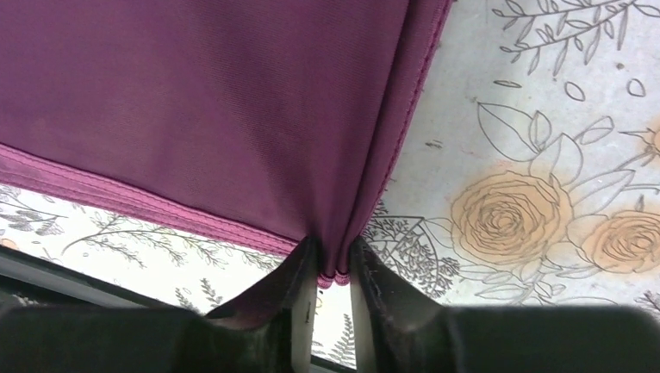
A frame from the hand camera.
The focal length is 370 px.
farther one between the point at (529, 19) and the point at (349, 257): the point at (349, 257)
camera-to-point at (330, 264) distance: 14.4 cm
point-to-point distance the point at (444, 283)–the point at (533, 213): 4.5 cm
